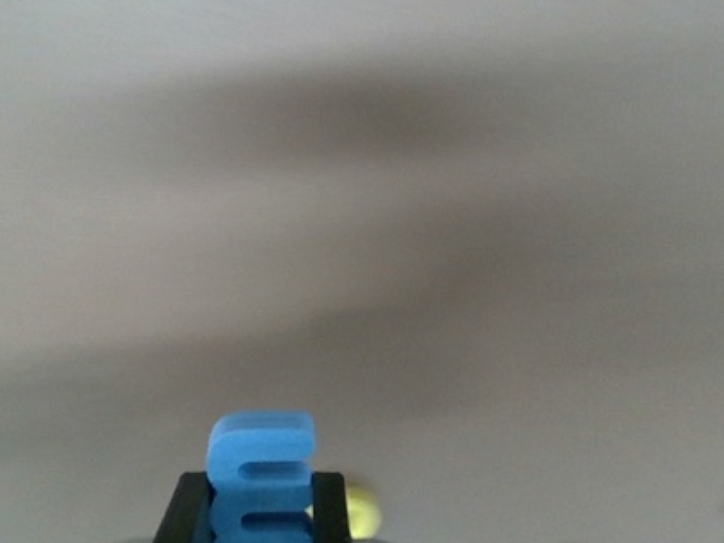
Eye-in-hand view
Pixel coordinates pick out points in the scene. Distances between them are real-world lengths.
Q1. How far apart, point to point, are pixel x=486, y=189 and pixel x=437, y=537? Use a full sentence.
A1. The real-world distance between pixel x=486, y=189 and pixel x=437, y=537 is approximately 147mm.

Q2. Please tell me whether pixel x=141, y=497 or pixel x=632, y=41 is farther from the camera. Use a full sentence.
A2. Comparing pixel x=141, y=497 with pixel x=632, y=41, the object at greater depth is pixel x=141, y=497.

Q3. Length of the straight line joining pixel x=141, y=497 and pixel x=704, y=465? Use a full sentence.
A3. The straight-line distance between pixel x=141, y=497 and pixel x=704, y=465 is 225mm.

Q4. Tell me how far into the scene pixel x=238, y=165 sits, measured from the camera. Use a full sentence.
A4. Looking through the camera, pixel x=238, y=165 is about 215mm away.

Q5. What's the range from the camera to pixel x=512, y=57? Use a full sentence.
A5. The camera sees pixel x=512, y=57 at a depth of 210mm.

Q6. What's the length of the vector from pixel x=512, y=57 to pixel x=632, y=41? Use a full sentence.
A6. The actual distance between pixel x=512, y=57 and pixel x=632, y=41 is close to 37mm.

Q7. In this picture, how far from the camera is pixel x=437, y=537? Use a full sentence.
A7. Relative to the camera, pixel x=437, y=537 sits at a depth of 278mm.

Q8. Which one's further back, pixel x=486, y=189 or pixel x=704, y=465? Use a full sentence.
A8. From the camera's viewpoint, the farther of pixel x=486, y=189 and pixel x=704, y=465 is pixel x=704, y=465.

